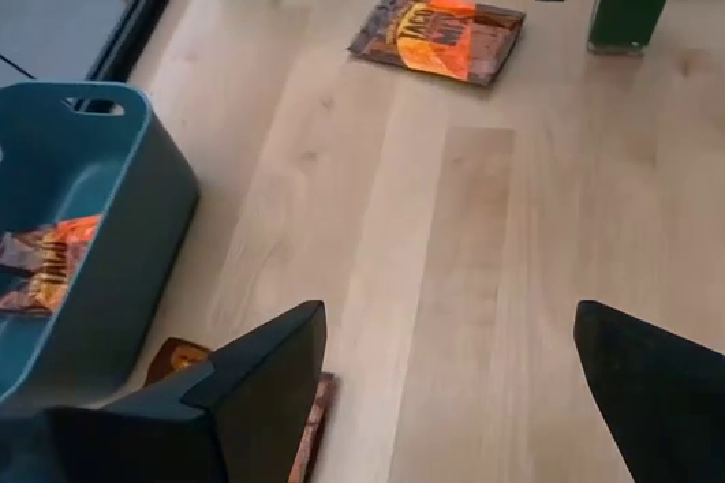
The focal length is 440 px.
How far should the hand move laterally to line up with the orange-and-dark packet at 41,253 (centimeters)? left: 27.0
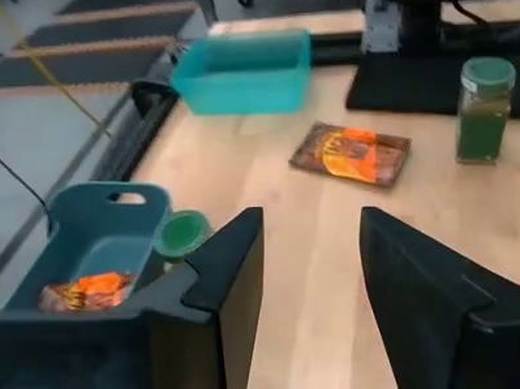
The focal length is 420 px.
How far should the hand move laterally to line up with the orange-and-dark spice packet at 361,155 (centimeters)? right: 9.3
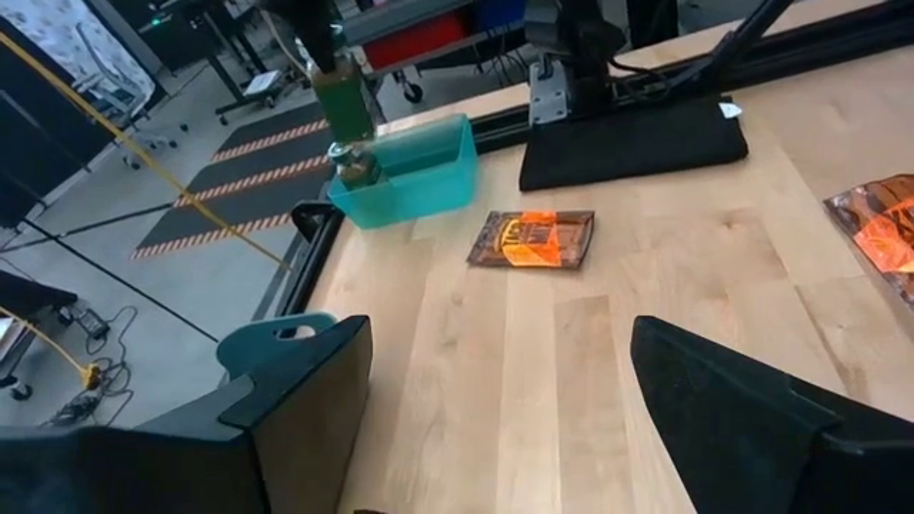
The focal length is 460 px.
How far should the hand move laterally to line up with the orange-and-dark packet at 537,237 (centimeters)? right: 6.8
